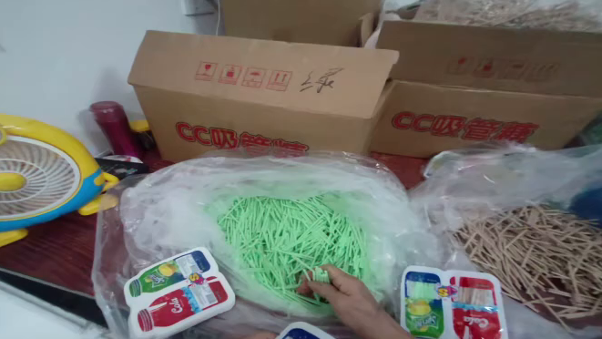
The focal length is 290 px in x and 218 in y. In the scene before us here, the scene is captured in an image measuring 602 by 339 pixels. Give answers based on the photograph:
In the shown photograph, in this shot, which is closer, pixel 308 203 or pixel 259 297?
pixel 259 297

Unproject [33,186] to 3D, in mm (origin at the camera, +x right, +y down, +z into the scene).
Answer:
(-448, 37, 443)

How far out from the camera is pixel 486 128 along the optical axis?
717 millimetres

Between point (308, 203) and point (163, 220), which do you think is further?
point (308, 203)

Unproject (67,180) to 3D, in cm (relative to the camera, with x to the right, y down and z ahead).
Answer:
(-41.9, 2.7, 48.0)

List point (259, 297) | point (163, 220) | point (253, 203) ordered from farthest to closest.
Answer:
point (253, 203) > point (163, 220) > point (259, 297)

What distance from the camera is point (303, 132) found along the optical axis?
503 millimetres

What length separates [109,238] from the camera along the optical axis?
44.4cm

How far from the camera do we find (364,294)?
1.147ft

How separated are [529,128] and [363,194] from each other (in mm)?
529

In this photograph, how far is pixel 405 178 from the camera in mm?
728

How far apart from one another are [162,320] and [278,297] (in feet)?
0.53

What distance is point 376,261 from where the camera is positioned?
43.3cm

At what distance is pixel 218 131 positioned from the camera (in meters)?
0.57

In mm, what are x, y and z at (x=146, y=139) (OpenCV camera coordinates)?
(-420, -106, 751)

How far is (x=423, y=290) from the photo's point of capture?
0.40 metres

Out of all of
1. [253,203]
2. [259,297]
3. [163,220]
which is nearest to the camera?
[259,297]

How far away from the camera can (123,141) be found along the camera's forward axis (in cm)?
67.2

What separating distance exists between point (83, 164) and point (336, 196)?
0.47m

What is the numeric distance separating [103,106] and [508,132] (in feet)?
3.05

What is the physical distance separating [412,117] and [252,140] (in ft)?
1.35

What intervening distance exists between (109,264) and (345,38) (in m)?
0.89
